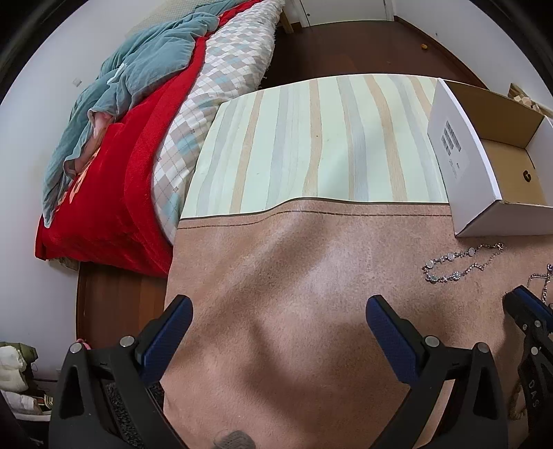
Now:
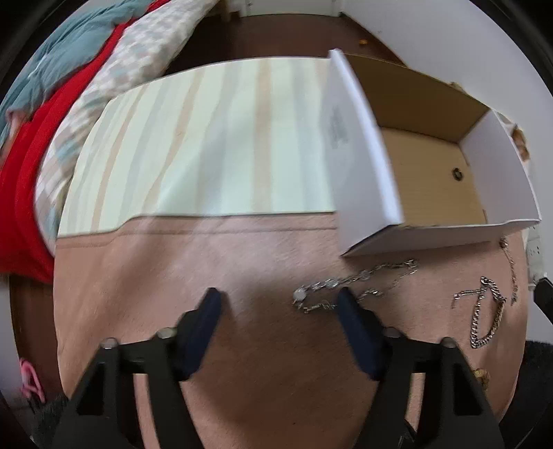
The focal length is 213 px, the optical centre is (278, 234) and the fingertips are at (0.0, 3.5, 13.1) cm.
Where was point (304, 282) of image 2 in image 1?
[433, 255]
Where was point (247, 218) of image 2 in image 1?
[390, 205]
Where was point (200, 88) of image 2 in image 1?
[320, 98]
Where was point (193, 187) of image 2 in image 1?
[346, 179]
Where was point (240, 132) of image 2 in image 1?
[374, 139]
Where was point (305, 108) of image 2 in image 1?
[415, 121]
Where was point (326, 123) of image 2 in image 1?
[437, 134]
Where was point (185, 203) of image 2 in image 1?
[341, 191]
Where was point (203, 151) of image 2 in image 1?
[350, 151]
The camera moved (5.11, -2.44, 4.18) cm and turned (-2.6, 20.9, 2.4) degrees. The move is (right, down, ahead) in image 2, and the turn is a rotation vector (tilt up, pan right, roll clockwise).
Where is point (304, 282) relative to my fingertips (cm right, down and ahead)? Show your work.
In image 1: (433, 255)
Lens distortion: noticeable, but triangulation still works here
Without the rotation = (433, 255) rotated by (2.6, -20.9, -2.4) degrees = (336, 239)
Disparity in y = 239 - 282 = -43 px
Pixels from centre = 239 - 234 = 5 px
Depth = (focal length * move down - pixels from centre * move ahead) / disparity = (213 * (-2.44) - 5 * 4.18) / (-43) = (-519.72 - 20.9) / (-43) = -540.62 / (-43) = 12.6 cm
Right of the camera = (x - centre x) * depth / focal length = (304 - 278) * 12.6 / 213 = 1.5 cm
Down from the camera = (y - centre y) * depth / focal length = (282 - 234) * 12.6 / 213 = 2.8 cm
Offset = (right, down, depth) - fingertips = (1.5, 2.8, 12.6) - (0.0, 3.5, 13.1) = (1.5, -0.7, -0.5) cm
Would closing now pinch that exact spot? yes
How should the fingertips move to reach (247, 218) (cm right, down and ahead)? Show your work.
In image 1: (390, 205)
Lens distortion: too large to triangulate
Depth ≈ 14.0 cm
Right of the camera = (x - centre x) * depth / focal length = (247 - 278) * 14.0 / 213 = -2.0 cm
Down from the camera = (y - centre y) * depth / focal length = (218 - 234) * 14.0 / 213 = -1.1 cm
Offset = (right, down, depth) - fingertips = (-2.0, -1.1, 14.0) - (0.0, 3.5, 13.1) = (-2.0, -4.6, 0.9) cm
Would closing now pinch that exact spot? no
